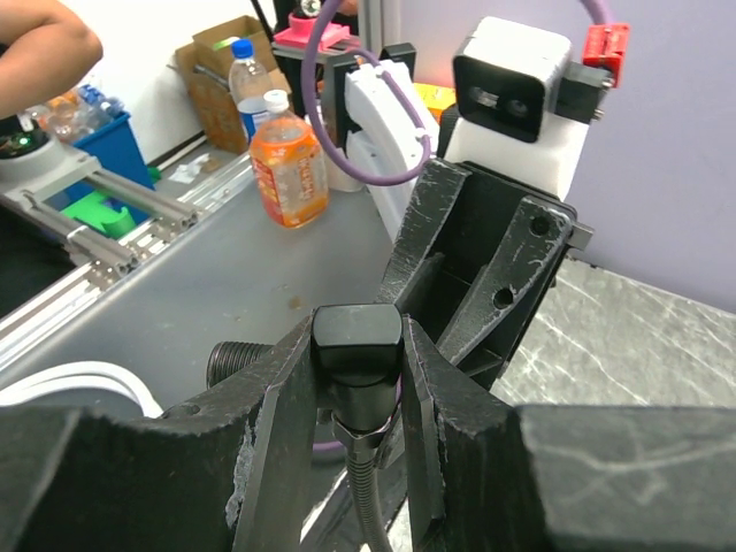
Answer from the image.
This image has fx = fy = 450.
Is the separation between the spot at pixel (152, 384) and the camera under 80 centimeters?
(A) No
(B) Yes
(B)

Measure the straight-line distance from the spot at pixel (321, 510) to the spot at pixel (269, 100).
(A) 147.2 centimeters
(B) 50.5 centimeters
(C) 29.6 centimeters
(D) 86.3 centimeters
(B)

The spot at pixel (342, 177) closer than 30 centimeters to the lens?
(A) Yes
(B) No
(B)

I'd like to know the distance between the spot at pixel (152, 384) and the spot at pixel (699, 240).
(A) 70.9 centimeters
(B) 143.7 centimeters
(A)

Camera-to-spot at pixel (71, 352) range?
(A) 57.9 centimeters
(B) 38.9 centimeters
(A)

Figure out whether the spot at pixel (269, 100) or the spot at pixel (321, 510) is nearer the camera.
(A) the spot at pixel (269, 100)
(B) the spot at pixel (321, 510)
(B)

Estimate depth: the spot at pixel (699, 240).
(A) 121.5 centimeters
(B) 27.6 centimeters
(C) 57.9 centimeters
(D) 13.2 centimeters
(C)

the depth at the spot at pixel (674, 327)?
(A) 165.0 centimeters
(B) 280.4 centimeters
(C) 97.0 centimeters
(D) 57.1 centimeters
(D)

